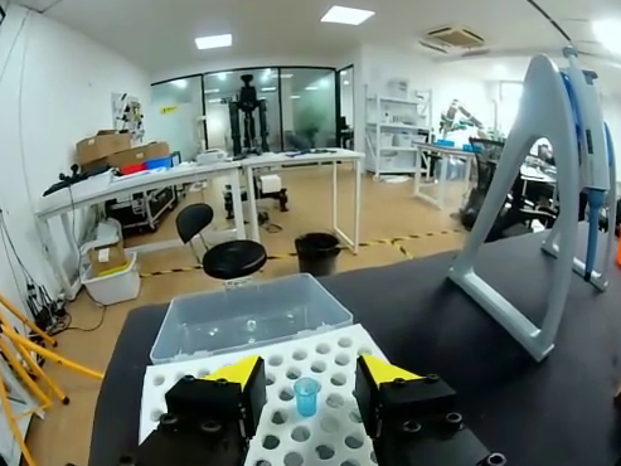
Tell me which of pixel (107, 179) and pixel (197, 97) is more distant from the lens.
(a) pixel (197, 97)
(b) pixel (107, 179)
(a)
Tell me which of pixel (150, 321) and pixel (354, 394) is more distant from the lens.
(a) pixel (354, 394)
(b) pixel (150, 321)
(b)
Tell me which of pixel (336, 91) and pixel (365, 418) is more distant from the lens.
(a) pixel (365, 418)
(b) pixel (336, 91)
(b)
Depth estimate for pixel (185, 134), please.
(a) 491 centimeters
(b) 278 centimeters
(a)
Please compute the straight-line distance between pixel (185, 134) and pixel (365, 418).
(a) 916 centimeters
(b) 591 centimeters
(b)
Checking: how far is pixel (336, 91) from pixel (107, 179)?
(a) 852 centimeters
(b) 520 centimeters
(b)
